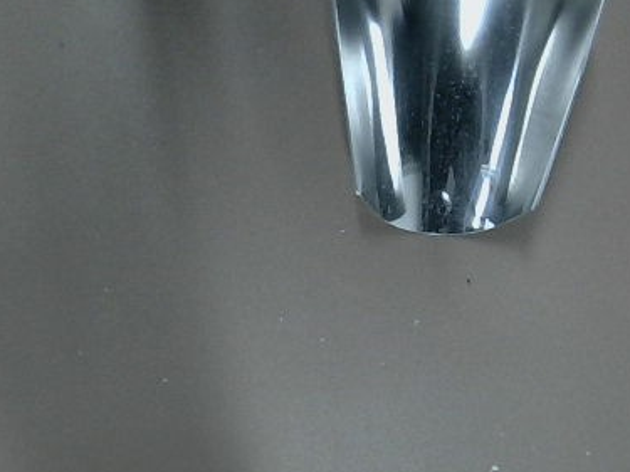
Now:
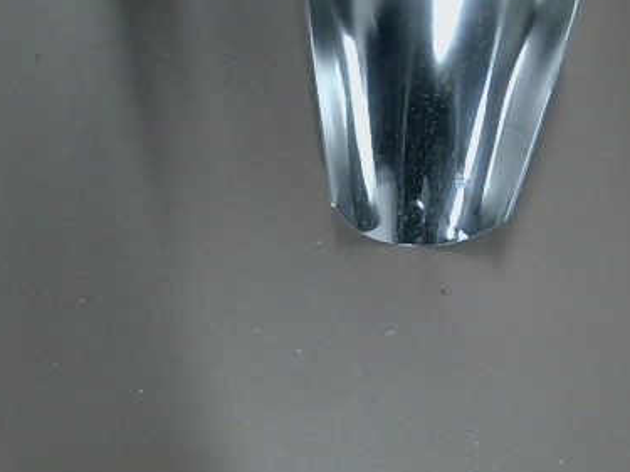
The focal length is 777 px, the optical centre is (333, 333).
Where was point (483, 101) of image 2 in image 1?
[510, 88]
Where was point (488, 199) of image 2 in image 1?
[515, 187]
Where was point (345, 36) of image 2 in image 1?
[371, 22]
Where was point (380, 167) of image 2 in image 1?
[405, 154]
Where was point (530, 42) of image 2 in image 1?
[558, 28]
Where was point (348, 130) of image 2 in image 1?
[374, 117]
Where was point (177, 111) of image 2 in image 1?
[201, 99]
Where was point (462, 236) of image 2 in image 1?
[489, 224]
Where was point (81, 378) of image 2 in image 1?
[106, 367]
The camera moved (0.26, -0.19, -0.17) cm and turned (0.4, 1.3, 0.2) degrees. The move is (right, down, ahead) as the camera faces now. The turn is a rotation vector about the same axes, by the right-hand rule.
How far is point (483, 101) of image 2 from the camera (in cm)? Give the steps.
Match in image 1: (510, 88)
Lens distortion: small
Without the rotation = (510, 88) rotated by (-0.4, -1.3, -0.2) degrees = (490, 95)
Parallax in x = 490 - 483 = 7 px, too small to triangulate
Depth by eye ~ 29.0 cm
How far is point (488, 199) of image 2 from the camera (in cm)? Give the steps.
Match in image 1: (515, 187)
Lens distortion: small
Without the rotation = (515, 187) rotated by (-0.4, -1.3, -0.2) degrees = (496, 193)
Parallax in x = 496 - 488 = 8 px, too small to triangulate
Depth by eye ~ 29.9 cm
